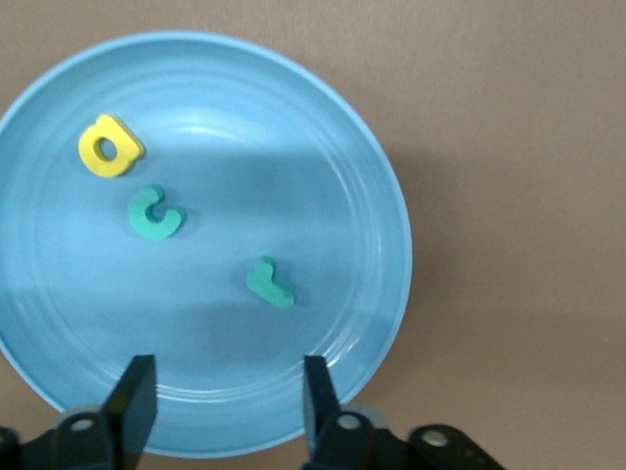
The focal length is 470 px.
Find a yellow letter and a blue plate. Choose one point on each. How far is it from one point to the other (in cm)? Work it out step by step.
Yellow letter: pixel (109, 127), depth ~ 21.2 cm
Blue plate: pixel (276, 173), depth ~ 21.9 cm
Difference across the image ~ 7.8 cm
Depth difference = 21.9 - 21.2 = 0.7 cm
Distance = sqrt(difference across the image**2 + depth difference**2) = sqrt(7.8**2 + 0.7**2) = 7.8 cm
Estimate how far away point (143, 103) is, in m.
0.213
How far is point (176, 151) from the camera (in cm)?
22.0
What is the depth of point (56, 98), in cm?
20.2
